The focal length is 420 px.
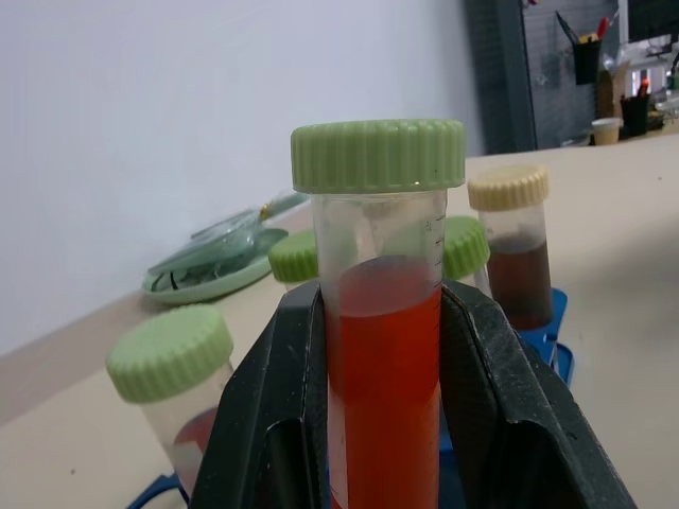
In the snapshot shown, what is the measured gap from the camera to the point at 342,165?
0.227 feet

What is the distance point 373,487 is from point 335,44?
0.89 metres

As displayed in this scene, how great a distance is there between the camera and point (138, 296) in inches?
22.28

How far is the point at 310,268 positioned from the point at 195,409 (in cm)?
6.5

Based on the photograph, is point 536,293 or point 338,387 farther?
point 536,293

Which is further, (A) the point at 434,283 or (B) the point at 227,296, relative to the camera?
(B) the point at 227,296

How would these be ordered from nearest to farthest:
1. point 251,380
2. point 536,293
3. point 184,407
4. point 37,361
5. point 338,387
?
point 251,380
point 338,387
point 184,407
point 536,293
point 37,361

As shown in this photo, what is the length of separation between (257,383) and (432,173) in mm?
44

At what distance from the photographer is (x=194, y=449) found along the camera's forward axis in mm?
125

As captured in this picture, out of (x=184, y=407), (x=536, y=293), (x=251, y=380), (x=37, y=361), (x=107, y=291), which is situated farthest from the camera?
(x=107, y=291)

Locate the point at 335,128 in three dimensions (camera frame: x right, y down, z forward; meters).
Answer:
(-0.001, -0.021, 0.068)

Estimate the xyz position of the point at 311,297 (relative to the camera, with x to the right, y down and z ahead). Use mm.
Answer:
(-6, 8, 84)

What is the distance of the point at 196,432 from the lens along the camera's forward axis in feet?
0.40

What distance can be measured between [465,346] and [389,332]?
0.01 m

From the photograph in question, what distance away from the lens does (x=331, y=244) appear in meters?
0.08

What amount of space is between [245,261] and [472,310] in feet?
1.56

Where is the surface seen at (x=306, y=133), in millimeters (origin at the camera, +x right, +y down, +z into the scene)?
(-6, -21, 73)

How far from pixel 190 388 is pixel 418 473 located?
0.214ft

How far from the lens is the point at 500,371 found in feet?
0.20

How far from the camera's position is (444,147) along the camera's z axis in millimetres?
69

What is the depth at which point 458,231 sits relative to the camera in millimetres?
133

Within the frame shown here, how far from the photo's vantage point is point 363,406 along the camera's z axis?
8.4 centimetres

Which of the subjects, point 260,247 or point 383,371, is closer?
point 383,371
